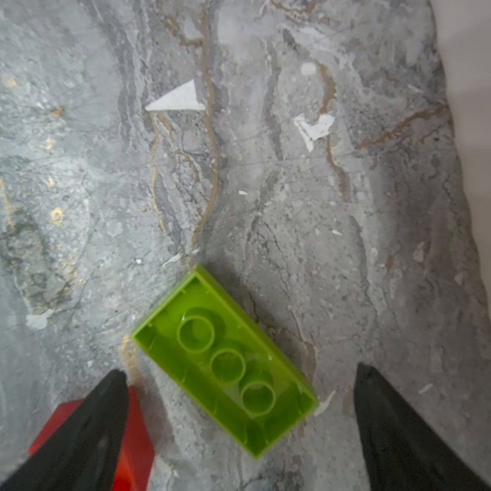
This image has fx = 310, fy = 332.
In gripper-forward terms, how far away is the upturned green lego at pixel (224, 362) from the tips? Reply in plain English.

14 millimeters or so.

